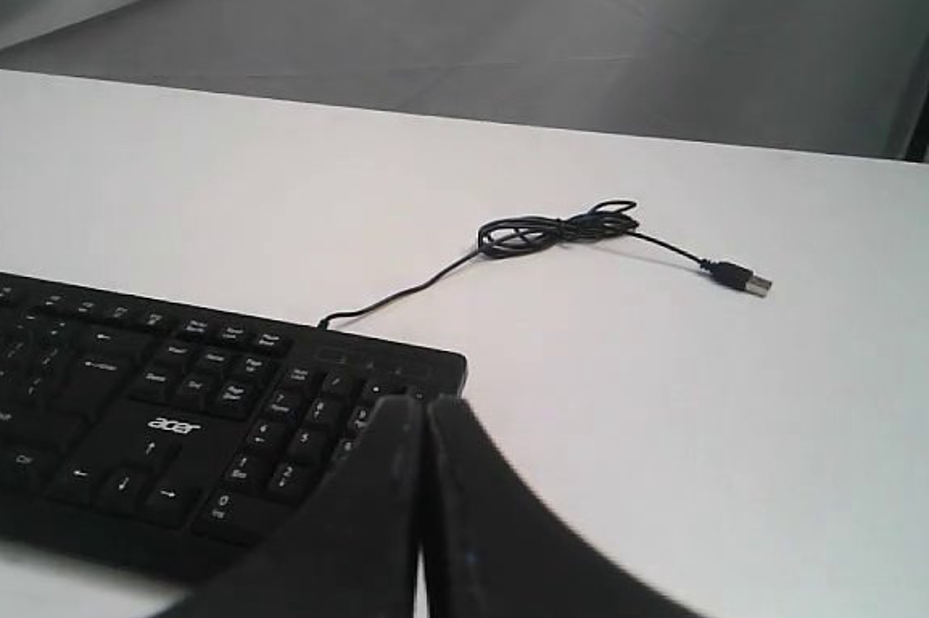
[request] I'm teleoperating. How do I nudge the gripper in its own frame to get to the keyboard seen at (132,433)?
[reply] left by 0.120 m, down by 0.111 m and forward by 0.198 m
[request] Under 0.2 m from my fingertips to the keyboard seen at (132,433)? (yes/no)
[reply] no
